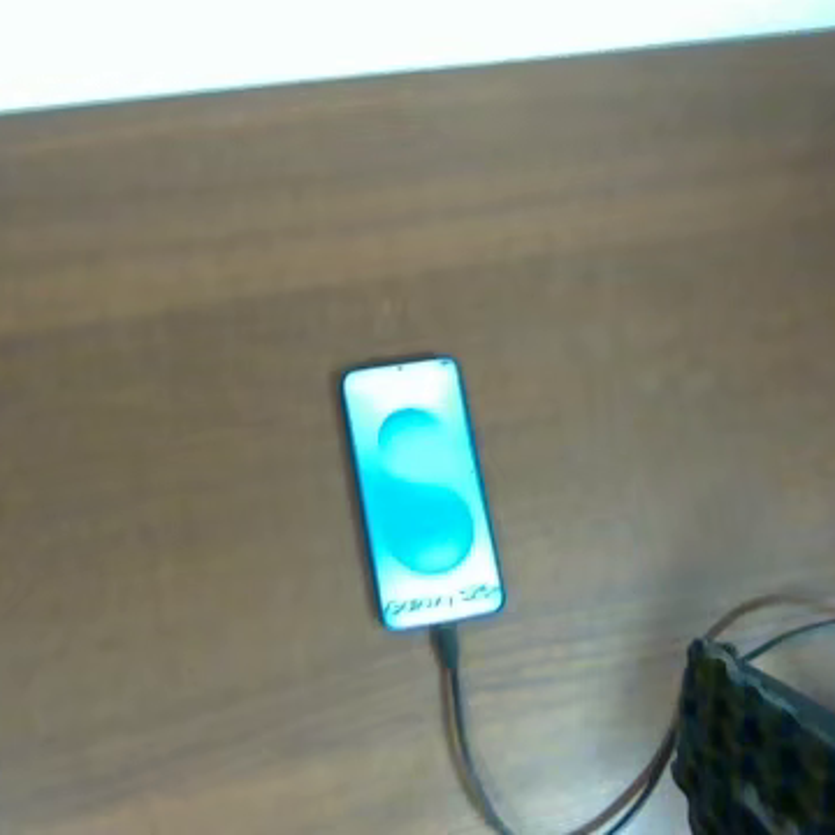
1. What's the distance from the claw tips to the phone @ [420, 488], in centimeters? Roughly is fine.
37 centimeters
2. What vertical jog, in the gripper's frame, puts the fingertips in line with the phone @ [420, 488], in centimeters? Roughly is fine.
down by 17 centimeters
